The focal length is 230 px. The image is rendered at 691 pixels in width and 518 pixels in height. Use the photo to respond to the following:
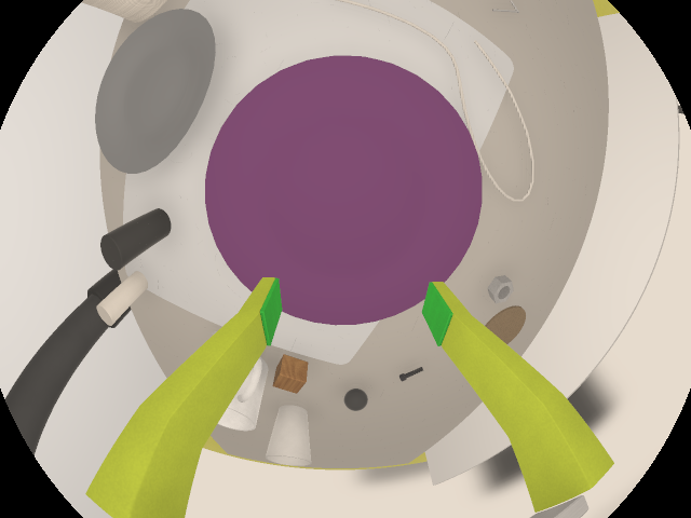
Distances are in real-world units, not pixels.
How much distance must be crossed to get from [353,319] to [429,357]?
16.4 cm

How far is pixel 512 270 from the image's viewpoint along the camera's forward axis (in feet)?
0.839

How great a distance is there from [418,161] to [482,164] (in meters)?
0.076

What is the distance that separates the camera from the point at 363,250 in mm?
229

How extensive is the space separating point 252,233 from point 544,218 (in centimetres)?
36.0

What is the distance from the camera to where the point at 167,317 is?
268mm

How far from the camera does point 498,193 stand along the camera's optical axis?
0.210 meters

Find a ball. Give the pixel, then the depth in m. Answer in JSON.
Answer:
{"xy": [355, 399], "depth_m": 0.314}

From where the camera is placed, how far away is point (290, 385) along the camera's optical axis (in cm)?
27.7

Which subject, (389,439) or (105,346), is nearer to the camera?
(105,346)

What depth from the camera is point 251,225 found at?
20.6 cm

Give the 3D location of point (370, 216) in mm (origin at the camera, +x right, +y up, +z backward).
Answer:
(24, 40, -214)

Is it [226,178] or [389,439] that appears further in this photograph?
[389,439]

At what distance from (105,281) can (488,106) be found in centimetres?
62.1

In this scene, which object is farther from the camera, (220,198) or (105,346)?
(105,346)

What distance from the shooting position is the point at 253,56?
5.55 inches

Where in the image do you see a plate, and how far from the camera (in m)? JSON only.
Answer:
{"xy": [343, 189], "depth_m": 0.201}

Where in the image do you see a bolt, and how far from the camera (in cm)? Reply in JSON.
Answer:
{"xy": [406, 375], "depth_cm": 32.5}

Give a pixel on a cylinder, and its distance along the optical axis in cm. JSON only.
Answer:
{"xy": [134, 237], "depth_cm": 14.9}

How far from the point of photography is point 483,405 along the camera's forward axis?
1.710 ft

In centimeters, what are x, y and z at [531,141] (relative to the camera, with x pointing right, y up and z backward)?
(21.7, 13.7, -18.0)

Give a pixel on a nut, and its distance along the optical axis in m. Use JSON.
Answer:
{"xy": [497, 286], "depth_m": 0.249}

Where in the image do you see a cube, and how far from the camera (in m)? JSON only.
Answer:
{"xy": [290, 373], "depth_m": 0.274}
